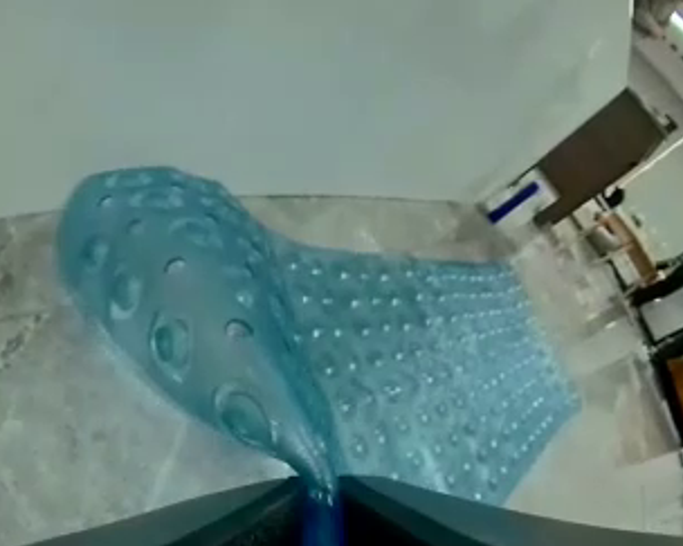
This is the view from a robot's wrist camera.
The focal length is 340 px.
- the spot at pixel (x=374, y=369) range from camera: 37.5 cm
- the bath mat located at (x=414, y=369) distance from viewpoint: 41.8 cm
- the spot at pixel (x=259, y=133) depth value: 33.1 cm
- depth at the spot at pixel (x=594, y=340): 124.4 cm
- camera range to the spot at pixel (x=360, y=398): 34.0 cm
- the spot at pixel (x=578, y=499) z distance from camera: 52.7 cm
- d(the bath mat located at (x=414, y=369), the spot at pixel (x=50, y=113)): 44.8 cm
- estimated depth of the spot at pixel (x=50, y=113): 18.0 cm
